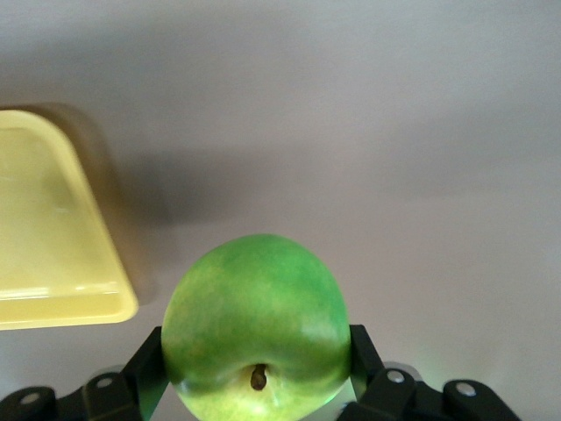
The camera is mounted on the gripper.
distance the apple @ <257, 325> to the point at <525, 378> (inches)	25.8
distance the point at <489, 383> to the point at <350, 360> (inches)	23.1
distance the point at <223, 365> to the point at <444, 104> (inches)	11.7
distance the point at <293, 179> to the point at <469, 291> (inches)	11.4
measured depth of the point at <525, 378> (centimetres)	56.4
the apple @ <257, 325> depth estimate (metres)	0.118
